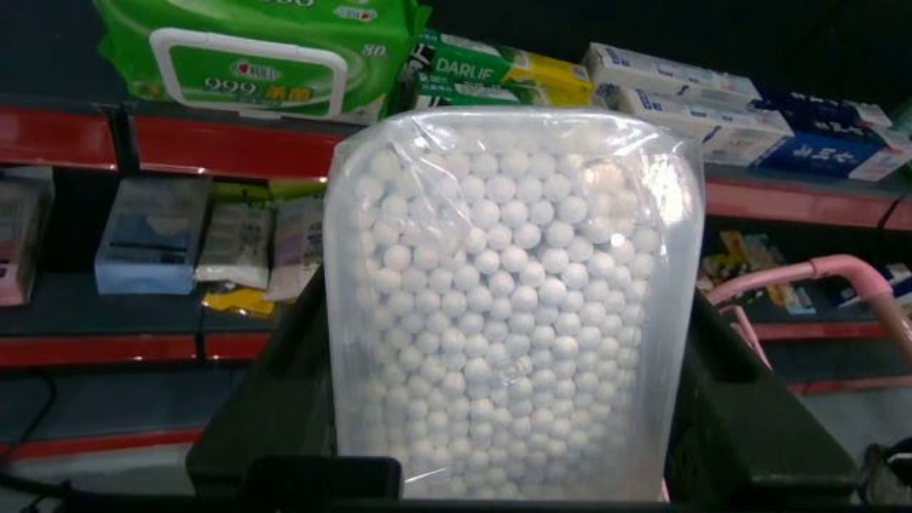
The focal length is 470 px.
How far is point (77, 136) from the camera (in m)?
0.333
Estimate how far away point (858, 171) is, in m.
0.565
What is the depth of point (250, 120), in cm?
35.2
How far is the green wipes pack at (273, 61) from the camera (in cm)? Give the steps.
Real size ≈ 18.5 cm
Edge pixels: (113, 61), (403, 61)
Size in the image = 403 - 113 = 290 px
Depth = focal length × real size / size in the image = 470 × 18.5 / 290 = 30.0 cm
